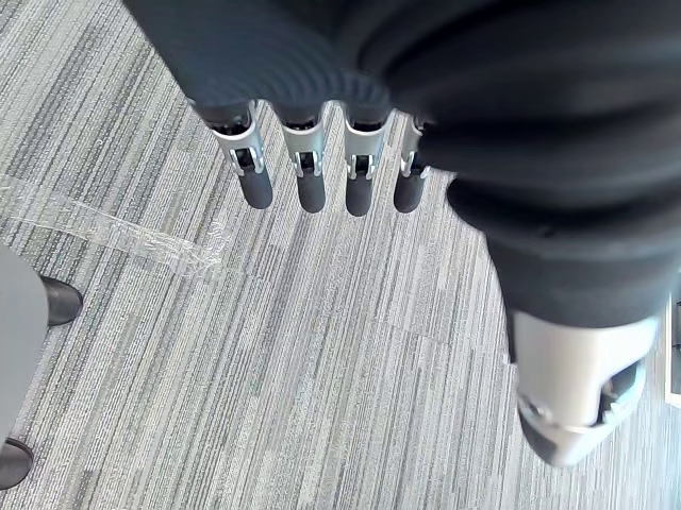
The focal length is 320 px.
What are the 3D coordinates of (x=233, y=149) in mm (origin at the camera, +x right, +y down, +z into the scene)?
(-45, -45, 124)

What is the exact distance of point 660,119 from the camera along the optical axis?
0.036m

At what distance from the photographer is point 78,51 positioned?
49.2cm

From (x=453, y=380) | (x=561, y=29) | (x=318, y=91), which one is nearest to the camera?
(x=561, y=29)

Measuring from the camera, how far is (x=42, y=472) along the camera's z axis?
1.450ft

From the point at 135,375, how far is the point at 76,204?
277 mm

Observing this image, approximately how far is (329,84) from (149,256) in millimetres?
572

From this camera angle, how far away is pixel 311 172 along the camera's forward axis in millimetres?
153

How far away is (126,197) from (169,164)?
0.090 meters

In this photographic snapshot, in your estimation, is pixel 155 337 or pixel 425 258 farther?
pixel 425 258

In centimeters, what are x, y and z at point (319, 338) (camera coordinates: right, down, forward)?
(-7.0, 16.4, 72.5)

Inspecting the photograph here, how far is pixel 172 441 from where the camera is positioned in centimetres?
54.2

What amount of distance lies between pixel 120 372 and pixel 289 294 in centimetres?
31.0

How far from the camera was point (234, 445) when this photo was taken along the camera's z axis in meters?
0.603

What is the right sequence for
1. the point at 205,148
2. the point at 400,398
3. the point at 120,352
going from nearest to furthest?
the point at 120,352 → the point at 205,148 → the point at 400,398

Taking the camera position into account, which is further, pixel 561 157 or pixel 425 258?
pixel 425 258

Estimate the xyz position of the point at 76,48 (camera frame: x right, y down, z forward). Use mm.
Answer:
(-423, -334, 490)

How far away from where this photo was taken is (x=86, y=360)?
481mm

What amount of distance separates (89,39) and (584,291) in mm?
730

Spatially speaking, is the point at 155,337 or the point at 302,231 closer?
the point at 155,337

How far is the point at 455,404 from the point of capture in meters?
1.031

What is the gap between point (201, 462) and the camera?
0.568 meters

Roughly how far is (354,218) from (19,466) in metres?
0.708
